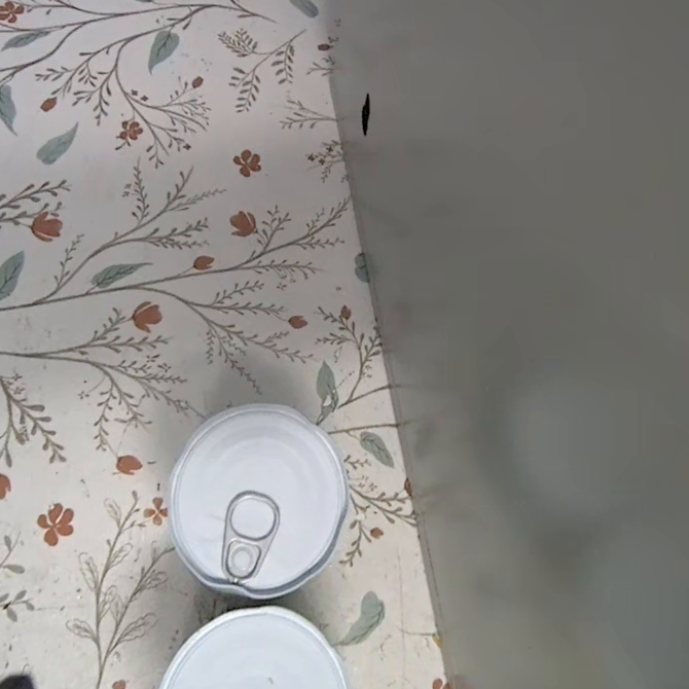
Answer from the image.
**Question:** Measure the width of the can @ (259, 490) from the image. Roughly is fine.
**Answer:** About 0.07 metres, judging by the image.

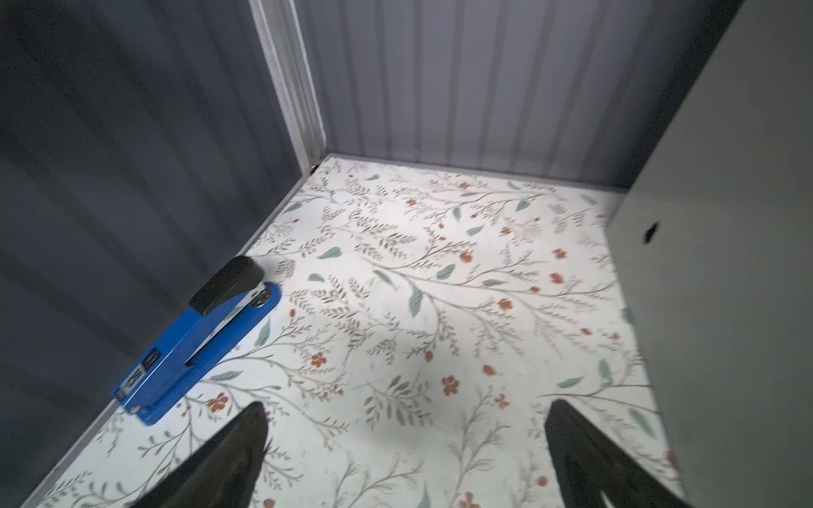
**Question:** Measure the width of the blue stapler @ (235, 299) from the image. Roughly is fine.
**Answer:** About 0.05 metres, judging by the image.

